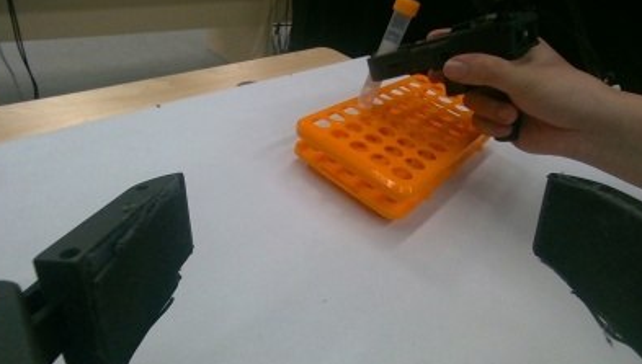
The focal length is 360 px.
1. How far is the tube at x=392, y=39 from point x=26, y=234? Answer in a sentence.
The estimated distance from point x=26, y=234 to the tube at x=392, y=39 is 12.7 in.
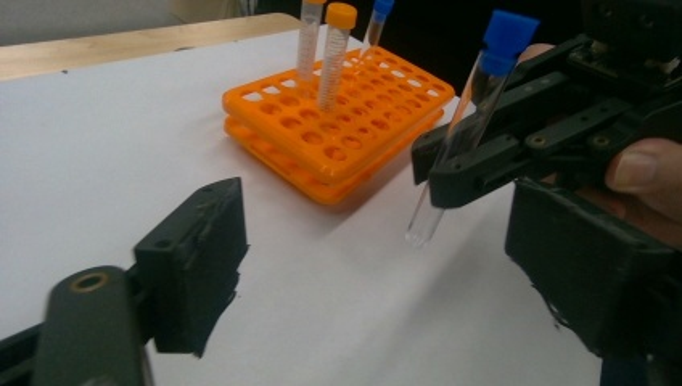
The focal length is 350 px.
2. How far is the blue-capped rack tube at x=375, y=20 from the counter at x=121, y=121? Answer in a sentence.
The estimated distance from the counter at x=121, y=121 to the blue-capped rack tube at x=375, y=20 is 9.5 in.
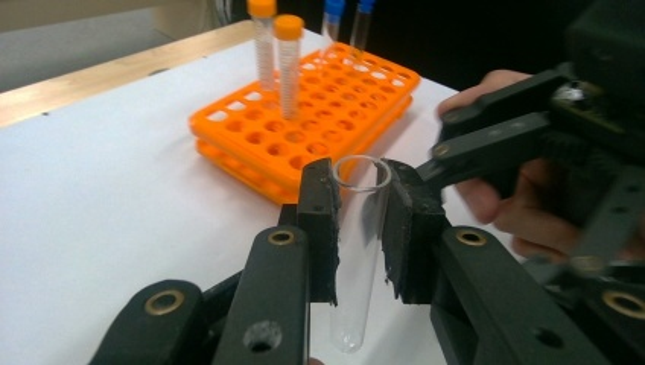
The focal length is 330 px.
3. How far is point x=285, y=72 from point x=195, y=251? Answer in a sentence.
The estimated distance from point x=195, y=251 to point x=285, y=72 is 5.9 in.
